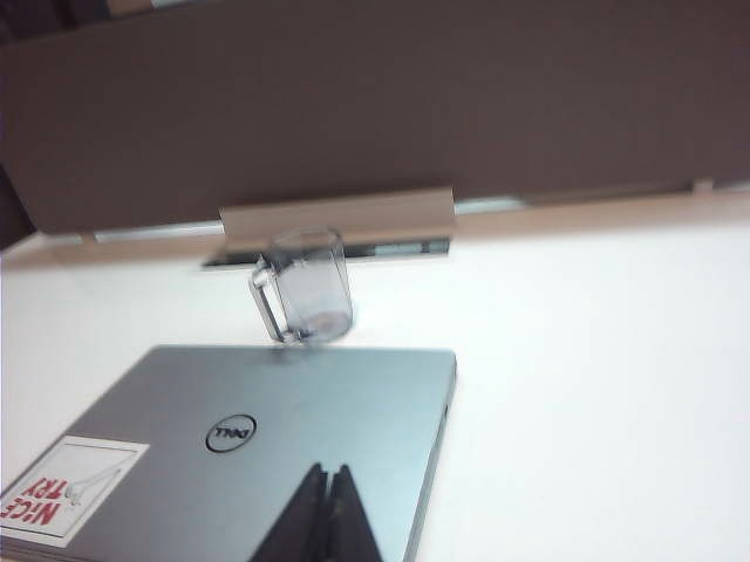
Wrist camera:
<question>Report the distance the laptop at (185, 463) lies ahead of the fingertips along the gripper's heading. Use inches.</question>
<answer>Approx. 8.1 inches.</answer>
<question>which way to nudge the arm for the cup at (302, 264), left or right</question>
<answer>The answer is left.</answer>
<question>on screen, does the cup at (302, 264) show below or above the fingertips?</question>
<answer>The cup at (302, 264) appears above the fingertips in the photo.</answer>
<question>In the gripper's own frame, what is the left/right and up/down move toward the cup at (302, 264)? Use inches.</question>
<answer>You'd move 2.9 inches to the left and 6.5 inches down.</answer>
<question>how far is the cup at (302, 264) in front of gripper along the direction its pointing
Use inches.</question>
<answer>That'd be 14.5 inches.</answer>
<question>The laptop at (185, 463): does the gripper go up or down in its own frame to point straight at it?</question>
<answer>Move the gripper down.</answer>
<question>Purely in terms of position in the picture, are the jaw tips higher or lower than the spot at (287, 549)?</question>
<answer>The jaw tips are higher in the picture.</answer>
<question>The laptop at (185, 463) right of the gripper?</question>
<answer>No</answer>
